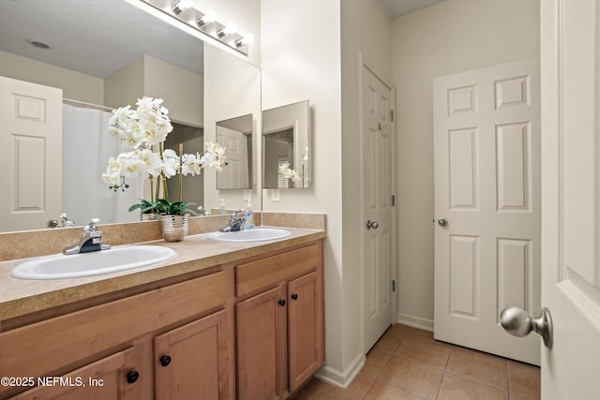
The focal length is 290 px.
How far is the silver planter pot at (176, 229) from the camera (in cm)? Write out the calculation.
Edges: (161, 226), (188, 226)
True size ≈ 13.9 cm
Apparent size = 188 - 161 = 27 px
Distance = focal length × true size / apparent size = 290 × 13.9 / 27 = 149.3 cm
